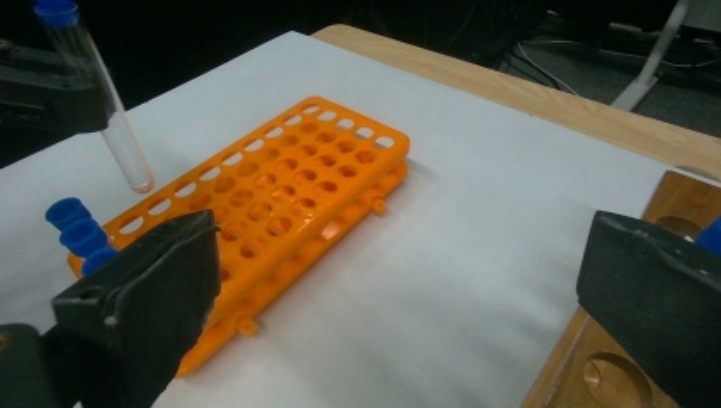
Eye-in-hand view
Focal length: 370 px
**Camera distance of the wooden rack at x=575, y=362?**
0.144 m from the camera.

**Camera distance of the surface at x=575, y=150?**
0.348 m from the camera.

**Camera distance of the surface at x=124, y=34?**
0.817 m from the camera.

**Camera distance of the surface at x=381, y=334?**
0.246 m from the camera.

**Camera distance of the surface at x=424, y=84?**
0.450 m from the camera.

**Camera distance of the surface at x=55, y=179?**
0.388 m from the camera.

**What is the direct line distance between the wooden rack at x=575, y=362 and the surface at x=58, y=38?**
It comes to 0.246 m.

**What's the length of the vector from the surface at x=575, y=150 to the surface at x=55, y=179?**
I'd say 0.528 m.

